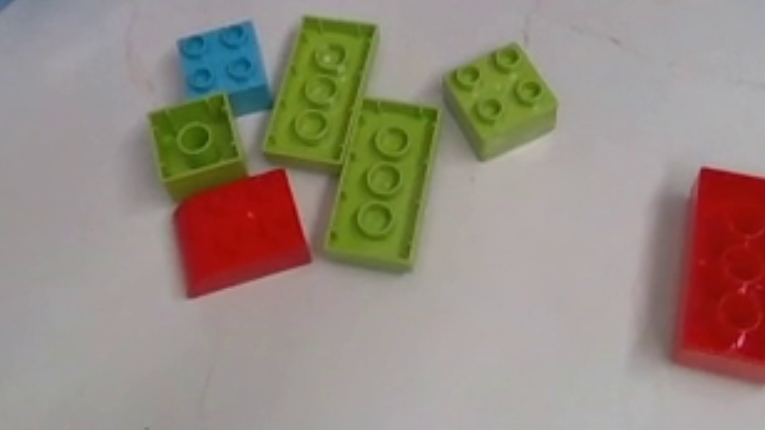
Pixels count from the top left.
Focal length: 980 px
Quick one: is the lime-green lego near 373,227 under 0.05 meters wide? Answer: yes
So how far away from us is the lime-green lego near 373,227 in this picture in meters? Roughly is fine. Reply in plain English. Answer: The camera sees the lime-green lego near 373,227 at a depth of 0.35 meters.
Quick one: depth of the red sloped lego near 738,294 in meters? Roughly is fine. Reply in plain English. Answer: From the lens, the red sloped lego near 738,294 is about 0.30 meters away.
